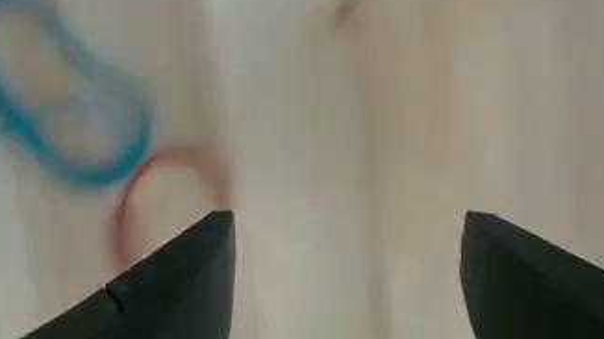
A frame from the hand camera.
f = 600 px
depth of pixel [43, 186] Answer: about 7.6 inches
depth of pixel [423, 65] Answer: about 7.4 inches
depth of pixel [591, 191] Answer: about 7.8 inches
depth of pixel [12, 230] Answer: about 7.7 inches
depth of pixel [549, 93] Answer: about 7.5 inches
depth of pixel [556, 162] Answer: about 7.7 inches
